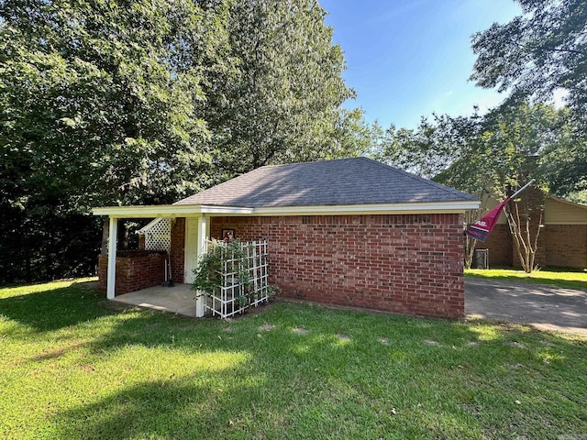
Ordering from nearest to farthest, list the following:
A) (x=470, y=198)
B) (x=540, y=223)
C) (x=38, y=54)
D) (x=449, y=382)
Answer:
(x=449, y=382), (x=470, y=198), (x=38, y=54), (x=540, y=223)

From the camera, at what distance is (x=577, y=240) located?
1505 cm

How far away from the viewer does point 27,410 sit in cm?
272

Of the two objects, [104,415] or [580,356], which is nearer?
[104,415]

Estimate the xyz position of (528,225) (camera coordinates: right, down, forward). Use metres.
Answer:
(13.15, 0.33, 15.06)

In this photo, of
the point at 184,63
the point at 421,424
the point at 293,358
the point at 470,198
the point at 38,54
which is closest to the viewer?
the point at 421,424

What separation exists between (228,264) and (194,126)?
6.15 metres

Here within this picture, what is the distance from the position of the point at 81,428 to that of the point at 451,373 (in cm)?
404

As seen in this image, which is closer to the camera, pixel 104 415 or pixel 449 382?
pixel 104 415

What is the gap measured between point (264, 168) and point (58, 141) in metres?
6.44

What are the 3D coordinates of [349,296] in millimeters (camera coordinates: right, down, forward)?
(1311, 1780, 6262)

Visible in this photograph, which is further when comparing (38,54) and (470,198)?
(38,54)

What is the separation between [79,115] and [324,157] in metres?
11.5

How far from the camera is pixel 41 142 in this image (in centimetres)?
775

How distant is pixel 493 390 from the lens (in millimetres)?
3041

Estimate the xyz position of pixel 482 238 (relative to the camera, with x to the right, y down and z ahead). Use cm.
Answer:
(448, 44, 638)

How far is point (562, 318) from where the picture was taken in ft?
19.0

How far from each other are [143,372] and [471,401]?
382 cm

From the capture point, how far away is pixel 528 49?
1014cm

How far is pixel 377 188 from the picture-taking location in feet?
21.6

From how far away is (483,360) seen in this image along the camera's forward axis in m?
3.72

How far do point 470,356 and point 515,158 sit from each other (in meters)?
12.7

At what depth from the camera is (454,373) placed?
3.38m
